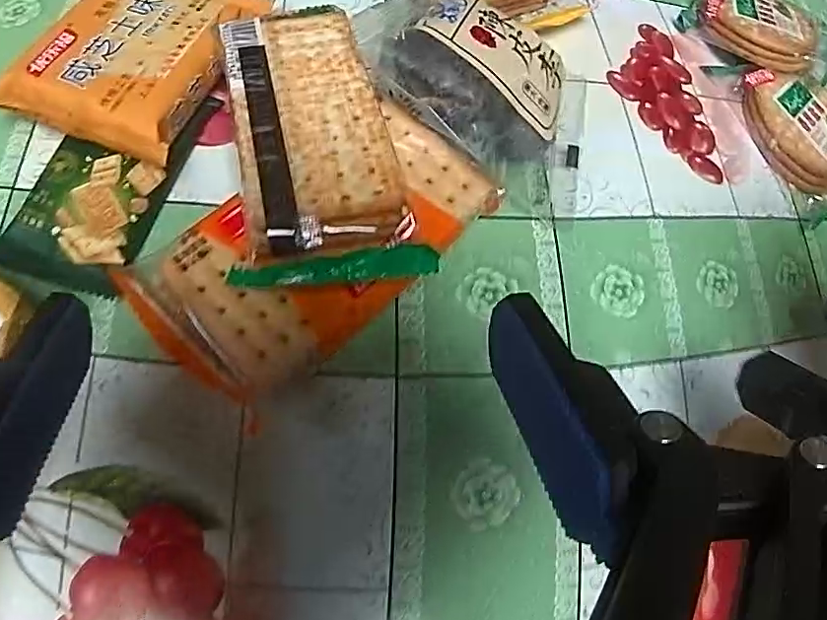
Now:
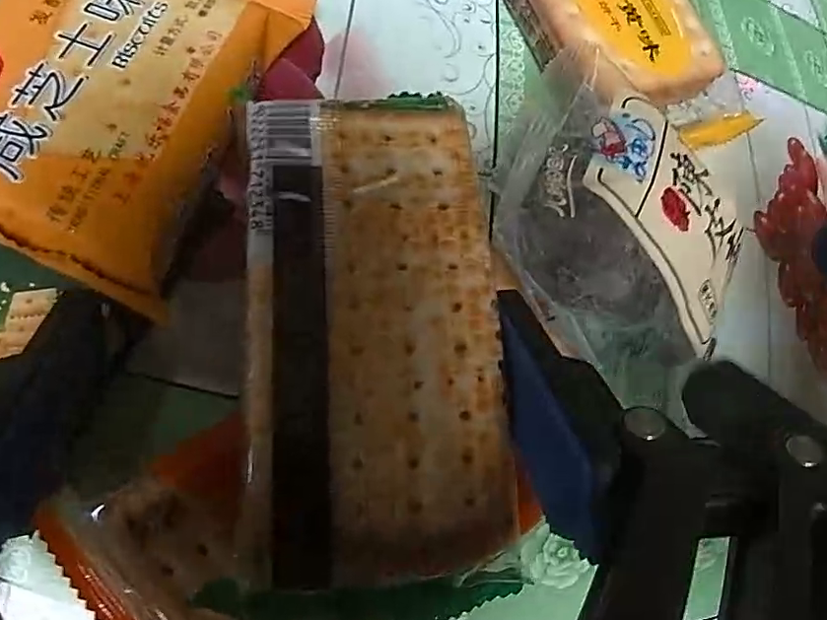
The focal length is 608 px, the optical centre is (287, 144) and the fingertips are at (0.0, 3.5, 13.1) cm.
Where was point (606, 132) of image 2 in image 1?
[435, 8]
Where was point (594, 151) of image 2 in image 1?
[425, 16]
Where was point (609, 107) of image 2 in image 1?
out of view
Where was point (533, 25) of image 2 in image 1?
out of view
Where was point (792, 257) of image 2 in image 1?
[652, 99]
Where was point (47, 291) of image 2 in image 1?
[115, 156]
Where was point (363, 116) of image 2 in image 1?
[285, 20]
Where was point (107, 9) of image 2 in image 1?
[140, 8]
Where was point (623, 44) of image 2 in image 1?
out of view
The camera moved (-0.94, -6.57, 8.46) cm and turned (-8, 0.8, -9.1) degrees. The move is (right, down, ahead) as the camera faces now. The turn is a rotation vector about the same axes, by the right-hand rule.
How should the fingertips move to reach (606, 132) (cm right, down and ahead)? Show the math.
Same point in image 1: (435, 8)
Lens distortion: noticeable, but triangulation still works here
With the camera's turn undone = (435, 8) rotated by (8, -0.8, 9.1) degrees = (459, -58)
Shift in y = -58 - 132 = -190 px
Pixels from centre = -58 - 144 = -202 px
Depth = (focal length * move down - pixels from centre * move ahead) / shift = (608 * (-6.57) - (-202) * 8.46) / (-190) = (-3994.56 - (-1708.92)) / (-190) = -2285.64 / (-190) = 12.0 cm
Right of the camera ~ 7.0 cm
Down from the camera ~ -0.3 cm
Offset = (right, down, depth) - fingertips = (7.0, -0.3, 12.0) - (0.0, 3.5, 13.1) = (7.0, -3.8, -1.1) cm
Between the fingers? no
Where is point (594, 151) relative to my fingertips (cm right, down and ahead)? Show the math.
Same point in image 1: (425, 16)
Lens distortion: noticeable, but triangulation still works here
With the camera's turn undone = (425, 16) rotated by (8, -0.8, 9.1) degrees = (447, -51)
Shift in y = -51 - 151 = -202 px
Pixels from centre = -51 - 144 = -195 px
Depth = (focal length * move down - pixels from centre * move ahead) / shift = (608 * (-6.57) - (-195) * 8.46) / (-202) = (-3994.56 - (-1649.7)) / (-202) = -2344.86 / (-202) = 11.6 cm
Right of the camera ~ 6.4 cm
Down from the camera ~ 0.1 cm
Offset = (right, down, depth) - fingertips = (6.4, 0.1, 11.6) - (0.0, 3.5, 13.1) = (6.4, -3.4, -1.5) cm
Between the fingers? no
